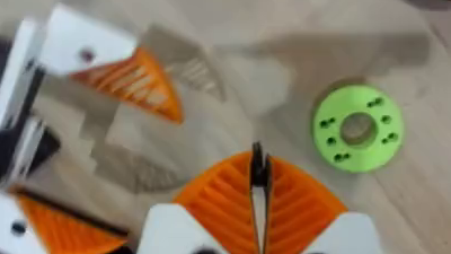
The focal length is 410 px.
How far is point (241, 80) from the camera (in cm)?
42.5
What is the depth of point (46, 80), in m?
0.44
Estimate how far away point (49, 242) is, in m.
0.28
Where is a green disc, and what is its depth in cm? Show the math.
Location: (360, 154)
Opposite edges: (312, 128), (403, 128)
Size in the image = 403 - 312 = 91 px
Real size: about 8.9 cm
Depth = focal length * real size / size in the image = 410 * 8.9 / 91 = 40.1 cm
